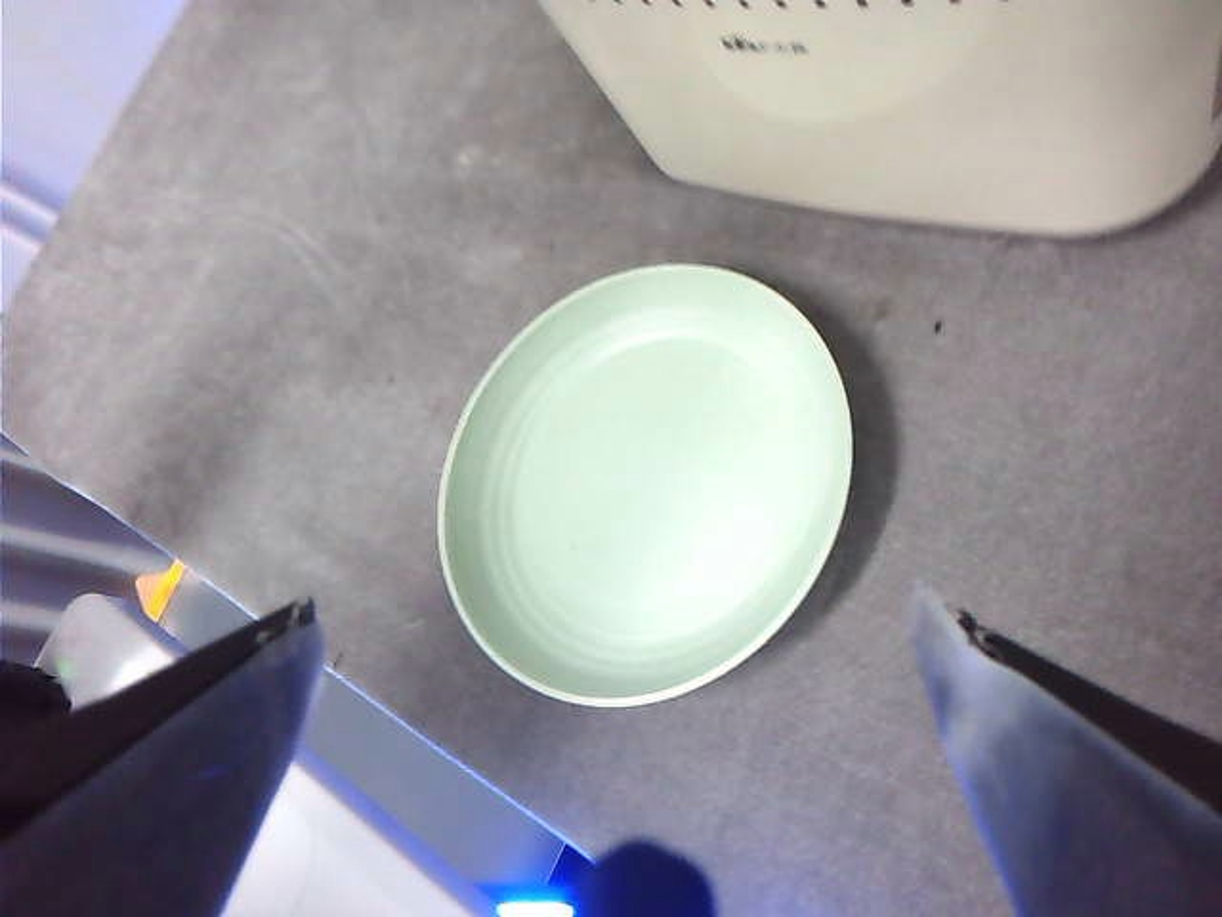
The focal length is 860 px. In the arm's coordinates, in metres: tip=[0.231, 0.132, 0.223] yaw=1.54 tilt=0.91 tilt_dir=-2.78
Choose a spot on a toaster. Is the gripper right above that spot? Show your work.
Toaster: at (898, 98)
Spot straight below the gripper: (884, 765)
Offset right in the image ≈ 0.048 m
Offset up in the image ≈ 0.194 m
Image right, in the arm's axes = (cos(yaw), sin(yaw)) = (cos(1.54), sin(1.54)) = (0.031, 1.000)
Image up, in the arm's axes = (-sin(yaw), cos(yaw)) = (-1.000, 0.031)
Move = offset right × image right + offset up × image up = 0.048 × (0.031, 1.000) + 0.194 × (-1.000, 0.031) = (-0.193, 0.054) m
Goal = tip + move = (0.231, 0.132) + (-0.193, 0.054) = (0.038, 0.186) m
Distance to move = √((-0.193)² + 0.054²) = 0.200 m
Lined up (within 0.02 m)? 0.200 ≥ 0.02, so no
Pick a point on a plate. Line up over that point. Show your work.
Plate: at (648, 484)
Spot straight below the gripper: (884, 765)
Offset right in the image ≈ -0.087 m
Offset up in the image ≈ 0.121 m
Image right, in the arm's axes = (cos(yaw), sin(yaw)) = (cos(1.54), sin(1.54)) = (0.031, 1.000)
Image up, in the arm's axes = (-sin(yaw), cos(yaw)) = (-1.000, 0.031)
Move = offset right × image right + offset up × image up = -0.087 × (0.031, 1.000) + 0.121 × (-1.000, 0.031) = (-0.124, -0.083) m
Goal = tip + move = (0.231, 0.132) + (-0.124, -0.083) = (0.107, 0.049) m
Distance to move = √((-0.124)² + (-0.083)²) = 0.149 m
Lined up before moving (within 0.02 m)? 0.149 ≥ 0.02, so no
